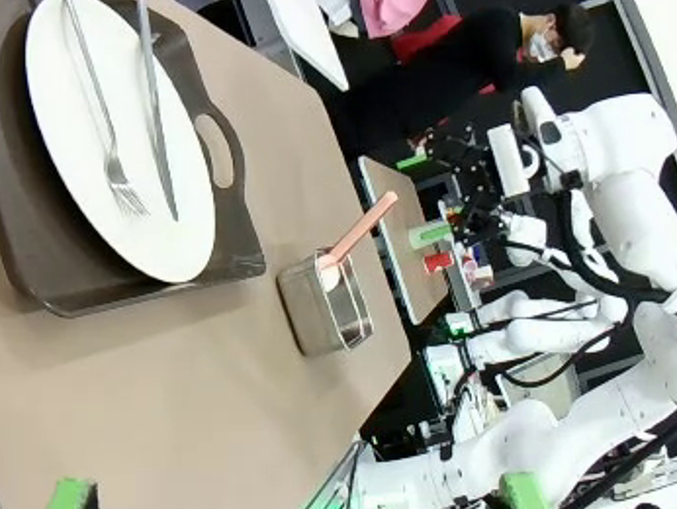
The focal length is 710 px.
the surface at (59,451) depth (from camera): 38.0 centimetres.
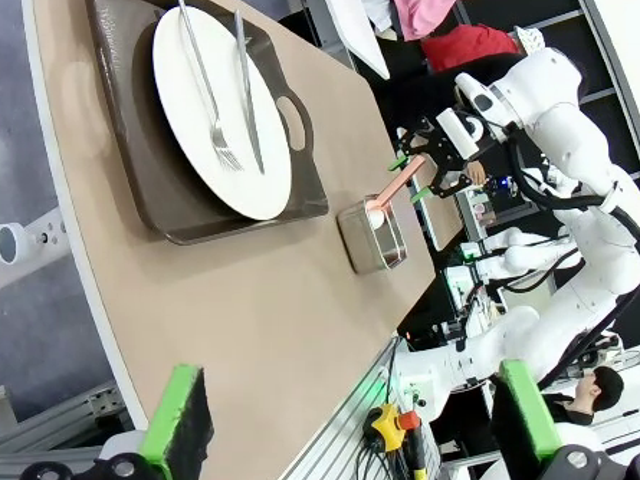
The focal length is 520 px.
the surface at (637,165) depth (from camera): 431.0 centimetres.
